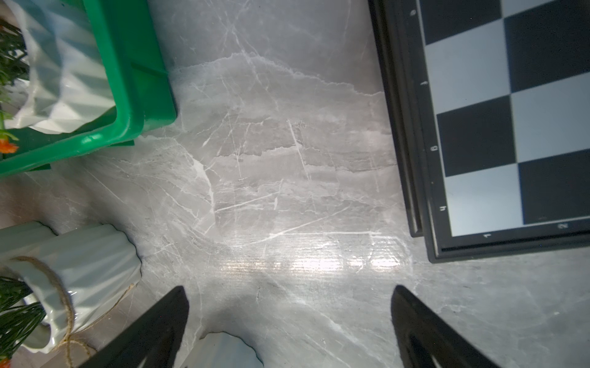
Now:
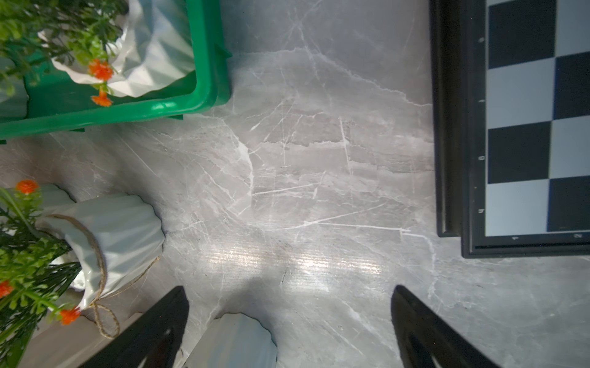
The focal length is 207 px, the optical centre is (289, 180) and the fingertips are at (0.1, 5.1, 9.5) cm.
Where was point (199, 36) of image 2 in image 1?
[110, 61]
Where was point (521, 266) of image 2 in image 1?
[511, 260]
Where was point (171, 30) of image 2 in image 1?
[85, 60]
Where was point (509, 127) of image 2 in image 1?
[461, 108]
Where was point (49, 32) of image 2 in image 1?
out of view
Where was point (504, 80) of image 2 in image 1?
[445, 56]
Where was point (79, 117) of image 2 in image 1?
[20, 160]
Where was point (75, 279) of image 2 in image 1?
[44, 317]
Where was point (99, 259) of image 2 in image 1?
[62, 297]
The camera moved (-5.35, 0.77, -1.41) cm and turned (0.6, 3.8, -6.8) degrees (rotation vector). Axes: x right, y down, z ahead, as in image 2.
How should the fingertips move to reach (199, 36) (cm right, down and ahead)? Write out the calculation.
In image 1: (110, 61)
Lens distortion: small
Without the rotation = (110, 61) rotated by (-0.6, -3.8, 6.8) degrees = (102, 35)
Shift in x = 102 - 199 = -97 px
Pixels from centre = 102 - 289 = -187 px
Depth = (focal length × move right - pixels from centre × move ahead) / shift = (207 × (-5.35) - (-187) × (-1.41)) / (-97) = (-1107.45 - 263.67) / (-97) = -1371.12 / (-97) = 14.1 cm
Right of the camera ≈ -6.1 cm
Down from the camera ≈ -9.2 cm
From the fingertips = (right, down, depth) - fingertips = (-6.1, -9.2, 14.1) - (0.1, 5.1, 9.5) = (-6.2, -14.3, 4.6) cm
Between the fingers? no
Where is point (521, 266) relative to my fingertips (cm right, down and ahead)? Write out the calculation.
In image 1: (511, 260)
Lens distortion: small
Without the rotation = (511, 260) rotated by (-0.6, -3.8, 6.8) degrees = (474, 281)
Shift in x = 474 - 521 = -47 px
Pixels from centre = 474 - 289 = 185 px
Depth = (focal length × move right - pixels from centre × move ahead) / shift = (207 × (-5.35) - 185 × (-1.41)) / (-47) = (-1107.45 - (-260.85)) / (-47) = -846.6 / (-47) = 18.0 cm
Right of the camera ≈ 20.2 cm
Down from the camera ≈ 7.0 cm
From the fingertips = (right, down, depth) - fingertips = (20.2, 7.0, 18.0) - (0.1, 5.1, 9.5) = (20.1, 1.9, 8.5) cm
Between the fingers? no
